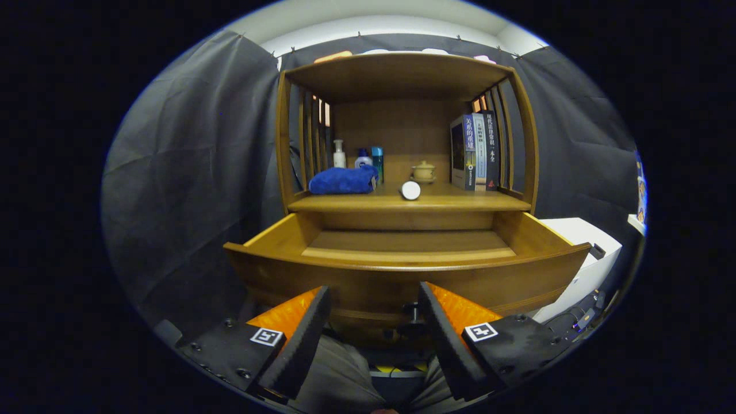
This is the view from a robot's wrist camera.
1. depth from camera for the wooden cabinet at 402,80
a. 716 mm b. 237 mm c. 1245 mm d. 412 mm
d
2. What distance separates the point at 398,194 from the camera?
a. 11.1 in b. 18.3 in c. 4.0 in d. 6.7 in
b
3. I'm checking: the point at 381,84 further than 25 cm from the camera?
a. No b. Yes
b
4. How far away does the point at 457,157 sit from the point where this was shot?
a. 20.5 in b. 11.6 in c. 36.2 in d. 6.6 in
a
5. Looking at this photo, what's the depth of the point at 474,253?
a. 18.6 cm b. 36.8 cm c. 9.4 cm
b
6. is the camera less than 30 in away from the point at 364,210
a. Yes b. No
a
